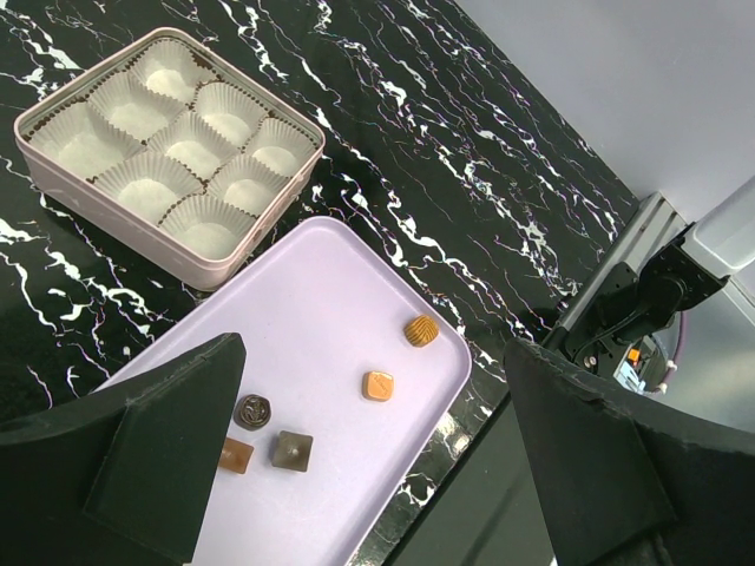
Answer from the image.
Question: How far does the camera sit from the dark square seen at (295, 447)?
Answer: 351 mm.

Question: Which way should the end effector shift to line up with the tray seen at (319, 309), left or right?
Answer: Left.

Question: Distance from the jaw tips to the tray seen at (319, 309) along the approach axis?
Answer: 177 mm.

Question: Check whether the dark square seen at (295, 447) lies right of the TCP.
Answer: No.

